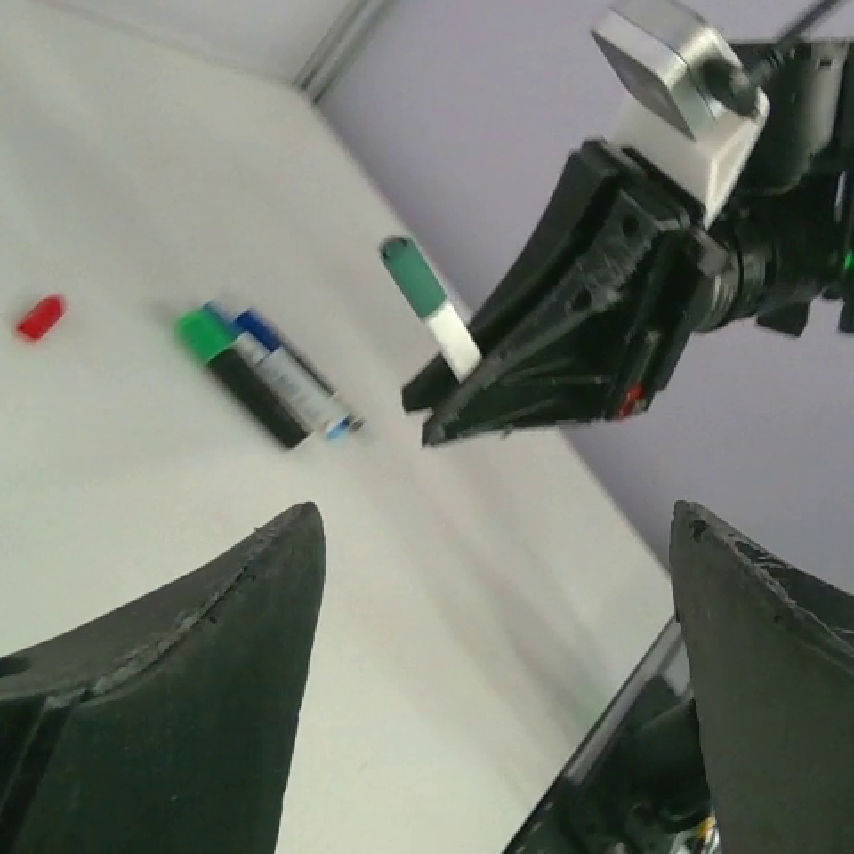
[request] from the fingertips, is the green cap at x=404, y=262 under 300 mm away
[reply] yes
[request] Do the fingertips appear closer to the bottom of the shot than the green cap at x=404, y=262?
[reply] yes
